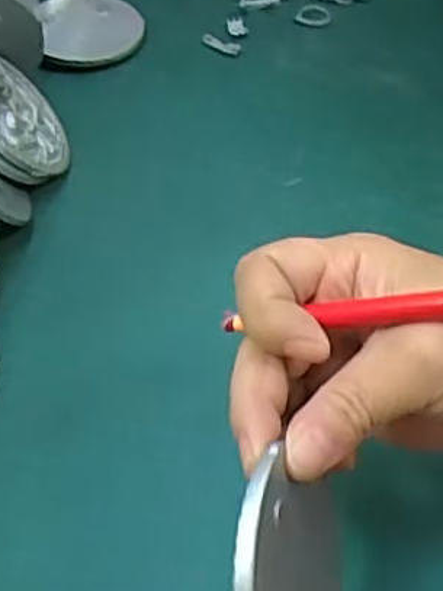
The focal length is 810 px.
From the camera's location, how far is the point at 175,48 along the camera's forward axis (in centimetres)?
52.5

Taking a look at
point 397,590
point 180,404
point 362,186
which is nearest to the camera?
point 397,590

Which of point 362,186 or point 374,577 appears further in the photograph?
point 362,186

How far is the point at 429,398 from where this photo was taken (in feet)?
0.79

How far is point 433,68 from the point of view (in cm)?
50.2

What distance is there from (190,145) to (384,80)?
0.432ft

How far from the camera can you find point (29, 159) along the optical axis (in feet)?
1.39

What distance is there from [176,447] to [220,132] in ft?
0.68

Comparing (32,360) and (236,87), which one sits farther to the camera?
(236,87)

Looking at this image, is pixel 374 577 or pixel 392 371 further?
pixel 374 577

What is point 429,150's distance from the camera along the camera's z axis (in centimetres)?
45.6

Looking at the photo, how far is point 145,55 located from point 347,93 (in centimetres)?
13.1

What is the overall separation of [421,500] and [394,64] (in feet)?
0.99

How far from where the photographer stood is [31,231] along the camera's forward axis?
16.66 inches

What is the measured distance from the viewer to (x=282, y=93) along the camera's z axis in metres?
0.49

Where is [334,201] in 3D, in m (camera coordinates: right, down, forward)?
(0.061, -0.050, 0.430)

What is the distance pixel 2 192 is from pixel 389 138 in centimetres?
21.6

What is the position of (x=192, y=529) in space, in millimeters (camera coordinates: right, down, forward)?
(-11, 90, 311)

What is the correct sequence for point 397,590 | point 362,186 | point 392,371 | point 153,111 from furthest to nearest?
point 153,111 > point 362,186 > point 397,590 > point 392,371

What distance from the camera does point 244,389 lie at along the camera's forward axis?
248mm

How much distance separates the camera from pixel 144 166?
0.45 meters

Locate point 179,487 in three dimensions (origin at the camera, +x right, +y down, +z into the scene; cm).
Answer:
(-1.6, 7.6, 32.3)

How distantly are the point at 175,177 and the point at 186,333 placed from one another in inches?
4.20
